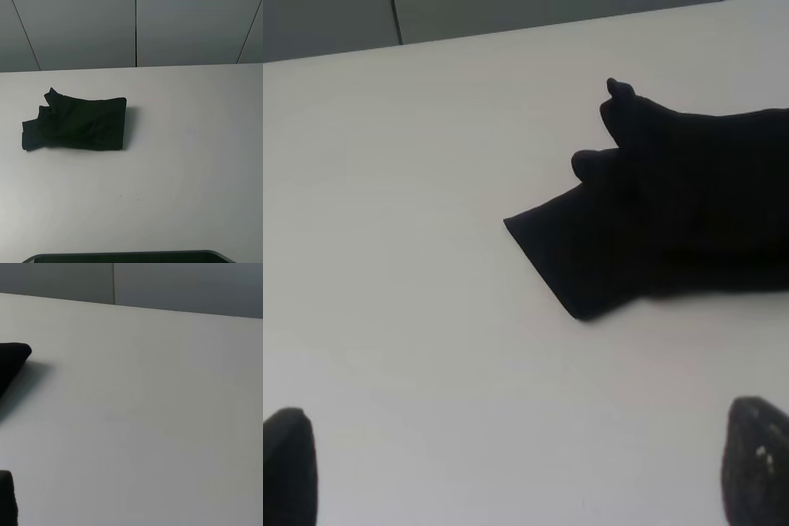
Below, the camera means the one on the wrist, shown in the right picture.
In the left-right direction, the T-shirt at x=695, y=209 is displaced from the claw by 6 inches right.
The forward distance from the fingertips along the approach axis to the T-shirt at x=695, y=209 is 11 inches.
